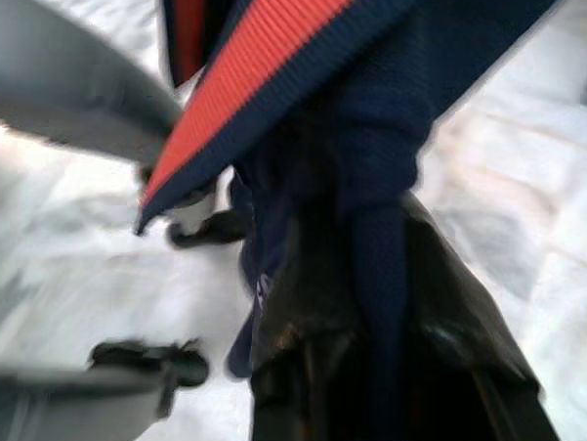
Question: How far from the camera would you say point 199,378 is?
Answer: 684 mm.

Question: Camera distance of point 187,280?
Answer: 756 mm.

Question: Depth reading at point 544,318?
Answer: 751 mm.

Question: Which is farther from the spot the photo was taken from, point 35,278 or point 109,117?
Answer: Point 35,278.

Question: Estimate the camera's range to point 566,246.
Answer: 795 mm.

